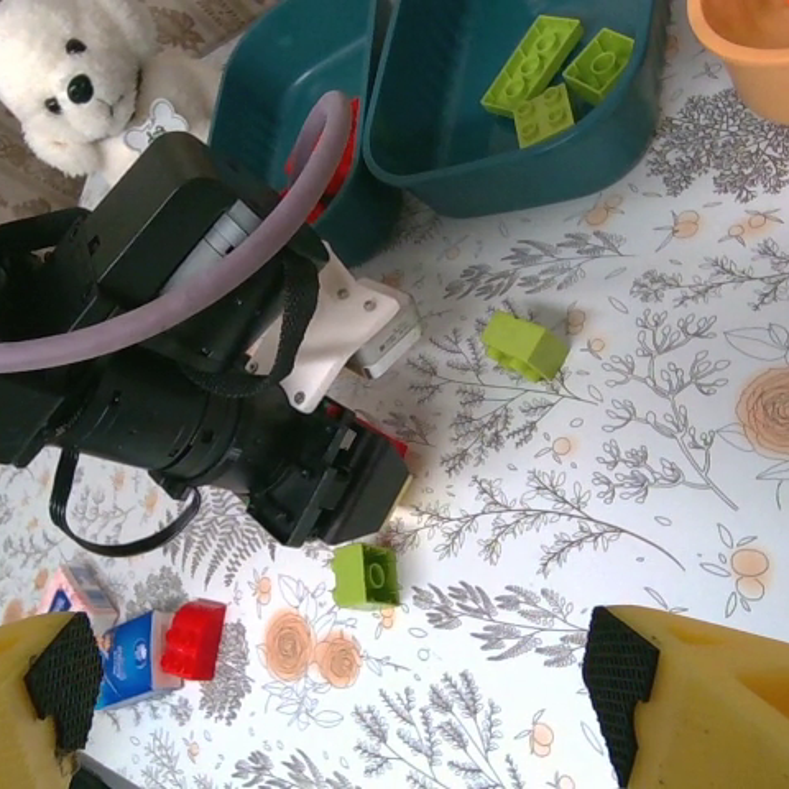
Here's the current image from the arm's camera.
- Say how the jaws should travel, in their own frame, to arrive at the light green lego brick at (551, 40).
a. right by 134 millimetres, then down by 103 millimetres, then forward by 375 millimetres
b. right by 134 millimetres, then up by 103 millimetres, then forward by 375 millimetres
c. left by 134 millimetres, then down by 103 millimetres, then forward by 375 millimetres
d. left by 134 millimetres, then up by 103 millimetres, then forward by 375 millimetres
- b
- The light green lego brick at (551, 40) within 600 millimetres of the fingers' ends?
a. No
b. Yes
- b
